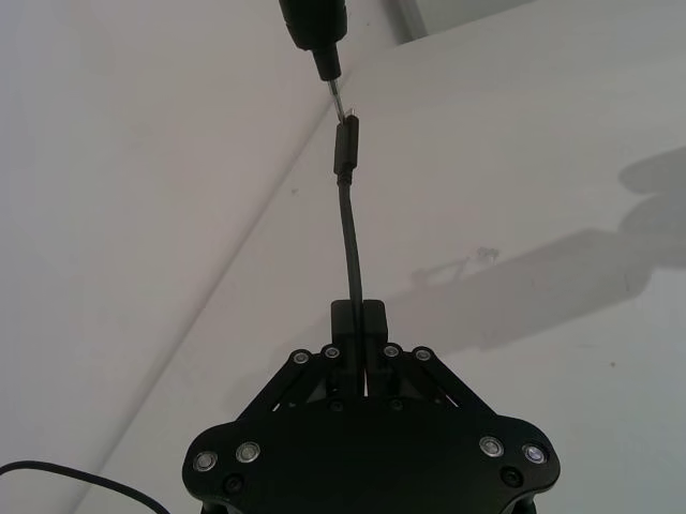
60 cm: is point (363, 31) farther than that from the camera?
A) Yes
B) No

A

